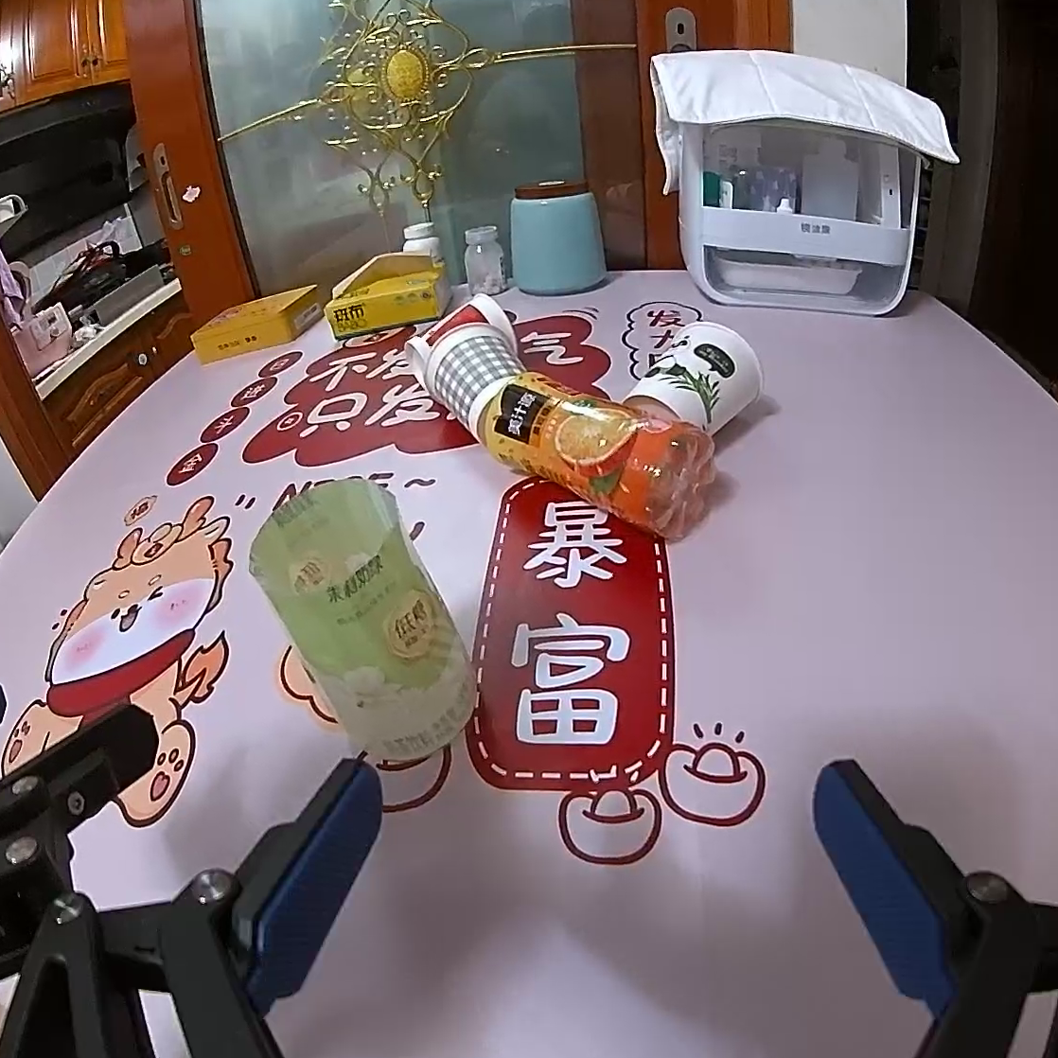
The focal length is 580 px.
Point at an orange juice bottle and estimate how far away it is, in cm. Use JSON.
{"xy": [644, 466], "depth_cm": 28.0}
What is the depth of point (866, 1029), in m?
0.150
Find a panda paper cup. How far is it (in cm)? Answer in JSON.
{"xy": [708, 377], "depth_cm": 33.9}
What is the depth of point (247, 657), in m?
0.281
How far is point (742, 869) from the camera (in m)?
0.199
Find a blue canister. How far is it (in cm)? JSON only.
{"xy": [555, 222], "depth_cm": 55.2}
